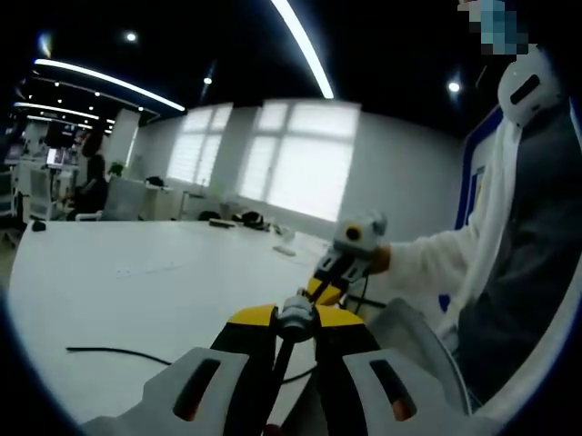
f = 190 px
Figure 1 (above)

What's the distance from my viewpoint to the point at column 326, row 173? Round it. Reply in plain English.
Its depth is about 2.5 meters.
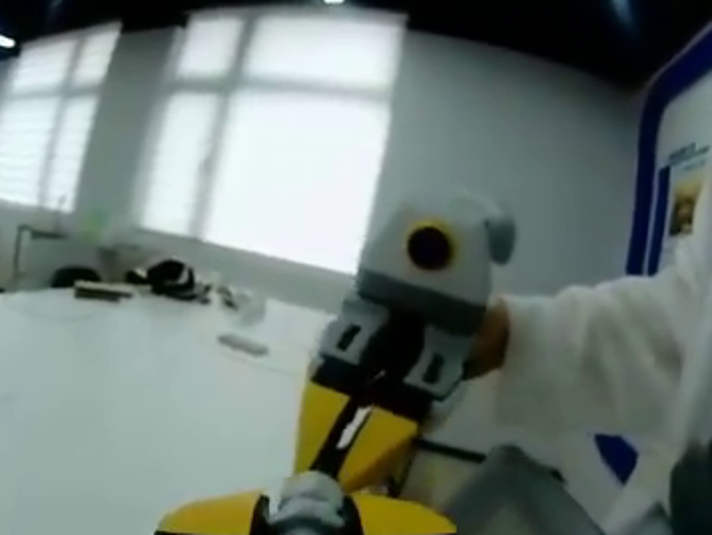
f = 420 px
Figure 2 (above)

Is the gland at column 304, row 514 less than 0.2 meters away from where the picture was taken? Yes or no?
Yes.
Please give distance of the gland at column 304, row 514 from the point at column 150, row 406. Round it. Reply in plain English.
It comes to 0.7 meters.
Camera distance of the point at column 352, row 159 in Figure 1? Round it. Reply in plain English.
Estimated at 2.4 meters.
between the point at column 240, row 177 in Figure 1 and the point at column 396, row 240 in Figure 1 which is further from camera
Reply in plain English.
Looks like the point at column 240, row 177 in Figure 1.
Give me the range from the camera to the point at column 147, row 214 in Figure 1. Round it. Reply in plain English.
The point at column 147, row 214 in Figure 1 sits about 2.7 meters away.
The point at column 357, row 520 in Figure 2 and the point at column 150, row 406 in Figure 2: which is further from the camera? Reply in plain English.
Probably the point at column 150, row 406 in Figure 2.
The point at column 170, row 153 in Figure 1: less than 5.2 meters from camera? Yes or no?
Yes.
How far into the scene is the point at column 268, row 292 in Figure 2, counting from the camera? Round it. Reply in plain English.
Its depth is about 2.6 meters.
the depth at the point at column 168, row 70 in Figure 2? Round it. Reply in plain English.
2.6 meters, roughly.
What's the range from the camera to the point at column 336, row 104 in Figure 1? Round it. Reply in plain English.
About 2.4 meters from the camera.
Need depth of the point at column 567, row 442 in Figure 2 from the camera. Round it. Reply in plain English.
Somewhere near 2.4 meters.
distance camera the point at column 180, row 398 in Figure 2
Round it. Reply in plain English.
It's 0.7 meters away.
